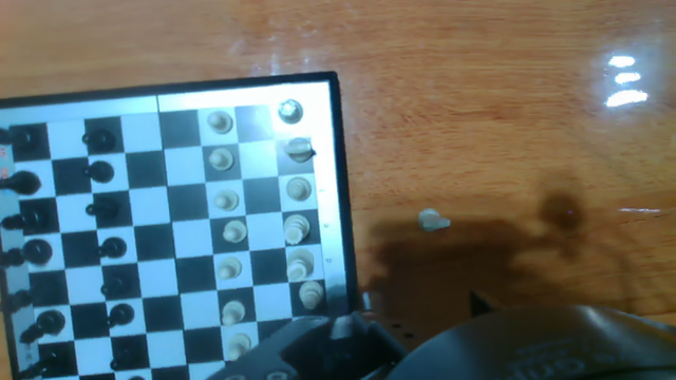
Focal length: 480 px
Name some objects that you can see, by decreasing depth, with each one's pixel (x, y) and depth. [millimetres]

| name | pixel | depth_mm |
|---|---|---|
| white chess piece | [239, 343] | 303 |
| white chess piece | [300, 264] | 300 |
| chessboard | [163, 232] | 298 |
| white chess piece | [311, 293] | 298 |
| white chess piece | [232, 312] | 298 |
| white chess piece | [229, 268] | 296 |
| white chess piece | [225, 200] | 296 |
| white chess piece | [299, 189] | 295 |
| white chess piece | [235, 231] | 295 |
| white chess piece | [297, 227] | 295 |
| black chess piece | [123, 314] | 295 |
| black chess piece | [52, 322] | 294 |
| black chess piece | [113, 247] | 293 |
| black chess piece | [101, 207] | 292 |
| black chess piece | [100, 171] | 290 |
| black chess piece | [101, 140] | 290 |
| white chess piece | [221, 159] | 290 |
| white chess piece | [220, 121] | 289 |
| black chess piece | [23, 183] | 285 |
| white chess piece | [300, 150] | 278 |

